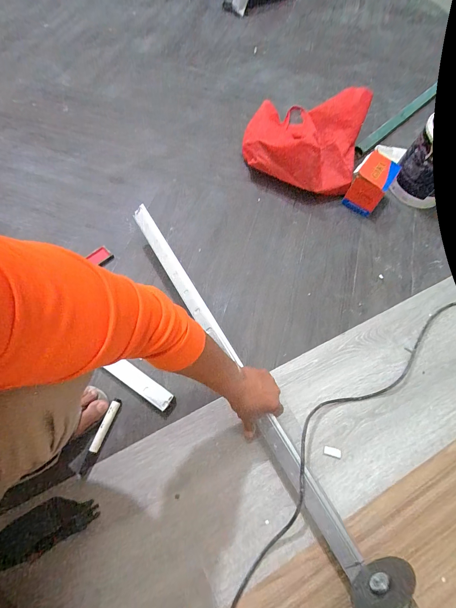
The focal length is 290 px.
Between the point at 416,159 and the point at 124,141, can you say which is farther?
the point at 124,141

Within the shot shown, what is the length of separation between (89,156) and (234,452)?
0.942 metres

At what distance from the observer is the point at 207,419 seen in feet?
1.974

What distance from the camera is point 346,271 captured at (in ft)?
2.514

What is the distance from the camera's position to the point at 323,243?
0.805 meters

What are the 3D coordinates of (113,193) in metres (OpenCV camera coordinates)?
(-0.333, -0.324, 0.840)

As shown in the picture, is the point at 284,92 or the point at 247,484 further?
the point at 284,92

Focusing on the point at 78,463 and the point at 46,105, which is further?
the point at 46,105

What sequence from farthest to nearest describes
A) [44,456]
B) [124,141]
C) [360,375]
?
[124,141]
[360,375]
[44,456]

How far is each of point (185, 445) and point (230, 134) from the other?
3.120 feet

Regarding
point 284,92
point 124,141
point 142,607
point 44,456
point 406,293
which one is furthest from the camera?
point 284,92

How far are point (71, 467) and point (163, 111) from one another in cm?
112.4

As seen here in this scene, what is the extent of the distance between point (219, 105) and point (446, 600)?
4.628ft

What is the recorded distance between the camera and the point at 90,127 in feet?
3.202

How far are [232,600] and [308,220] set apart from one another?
2.786 ft

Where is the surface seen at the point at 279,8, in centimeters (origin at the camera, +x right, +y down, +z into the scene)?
(21.5, -123.5, 120.3)

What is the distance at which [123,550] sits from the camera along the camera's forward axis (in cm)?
50.9

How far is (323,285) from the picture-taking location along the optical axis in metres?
0.746

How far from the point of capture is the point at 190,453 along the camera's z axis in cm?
57.5

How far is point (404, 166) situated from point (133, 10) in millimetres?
1376

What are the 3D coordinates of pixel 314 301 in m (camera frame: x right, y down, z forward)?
(0.219, -0.008, 0.728)

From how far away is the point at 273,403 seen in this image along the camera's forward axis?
1.702 ft

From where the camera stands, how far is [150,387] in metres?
0.605
